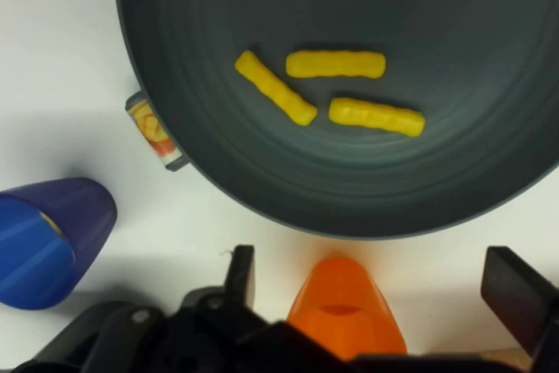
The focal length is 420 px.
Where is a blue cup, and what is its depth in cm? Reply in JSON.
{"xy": [35, 228], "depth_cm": 31.7}
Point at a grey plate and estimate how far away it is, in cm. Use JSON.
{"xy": [511, 65], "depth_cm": 23.8}
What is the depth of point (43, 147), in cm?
31.8
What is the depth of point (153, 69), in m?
0.233
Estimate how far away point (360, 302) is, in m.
0.257
